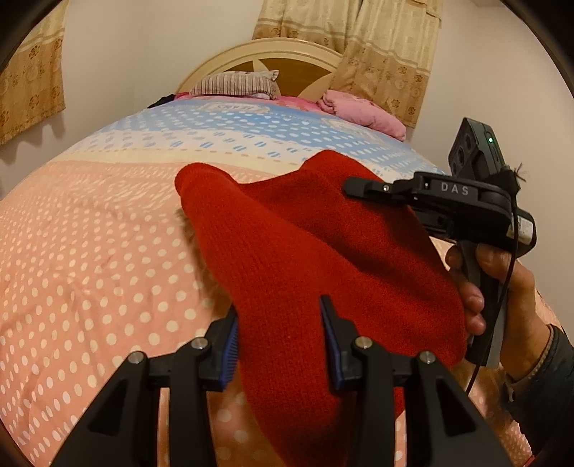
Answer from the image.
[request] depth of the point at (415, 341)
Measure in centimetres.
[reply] 12 centimetres
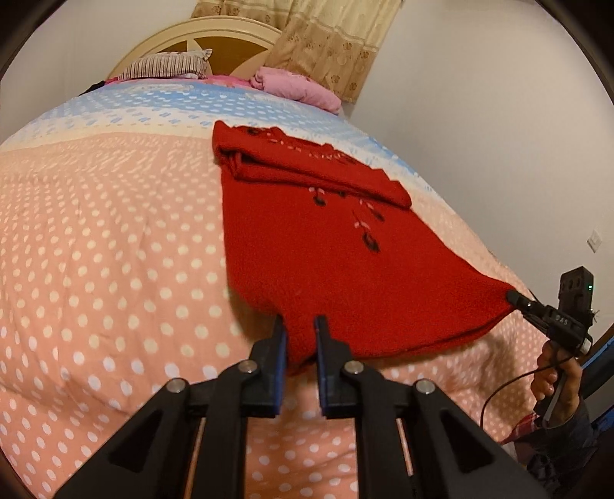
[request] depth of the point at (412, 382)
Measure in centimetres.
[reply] 18 centimetres
